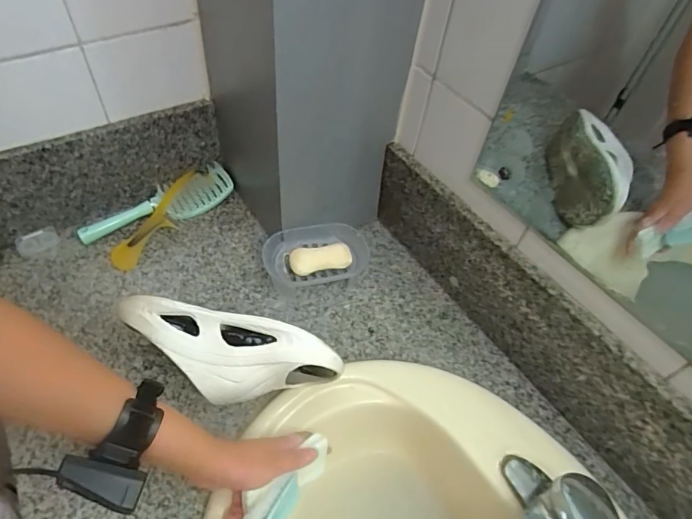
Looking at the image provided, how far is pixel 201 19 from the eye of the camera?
61.2 centimetres

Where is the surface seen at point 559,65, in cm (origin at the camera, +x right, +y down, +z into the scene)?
(57.4, -52.3, 124.7)

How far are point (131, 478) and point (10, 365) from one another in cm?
13.5

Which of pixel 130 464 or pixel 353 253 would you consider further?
pixel 353 253

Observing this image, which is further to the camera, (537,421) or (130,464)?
(537,421)

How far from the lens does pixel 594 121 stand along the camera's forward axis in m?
0.853

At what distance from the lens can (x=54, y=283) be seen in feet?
2.039

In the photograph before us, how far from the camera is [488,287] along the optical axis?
0.607 metres

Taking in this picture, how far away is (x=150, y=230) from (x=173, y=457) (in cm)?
37.9

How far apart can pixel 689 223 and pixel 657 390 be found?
0.431 metres

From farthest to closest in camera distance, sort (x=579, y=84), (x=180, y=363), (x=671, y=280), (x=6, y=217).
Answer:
(x=579, y=84) → (x=6, y=217) → (x=180, y=363) → (x=671, y=280)

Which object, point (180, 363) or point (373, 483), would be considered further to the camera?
point (373, 483)

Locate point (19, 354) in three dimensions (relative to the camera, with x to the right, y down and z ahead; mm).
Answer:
(-250, 73, 329)

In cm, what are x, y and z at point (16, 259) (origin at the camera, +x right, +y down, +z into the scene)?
(-48.7, 0.0, 63.8)

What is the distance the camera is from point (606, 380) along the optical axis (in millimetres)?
510

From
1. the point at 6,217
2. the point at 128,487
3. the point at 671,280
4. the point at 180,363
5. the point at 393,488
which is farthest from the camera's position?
the point at 6,217

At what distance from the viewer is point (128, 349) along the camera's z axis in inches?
22.79

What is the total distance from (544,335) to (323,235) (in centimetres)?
32.4

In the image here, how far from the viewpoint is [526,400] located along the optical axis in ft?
1.962

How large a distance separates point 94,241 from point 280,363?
1.311 ft

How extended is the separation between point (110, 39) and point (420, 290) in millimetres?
544

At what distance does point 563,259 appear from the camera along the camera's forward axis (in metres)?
0.515

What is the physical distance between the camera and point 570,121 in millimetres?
878
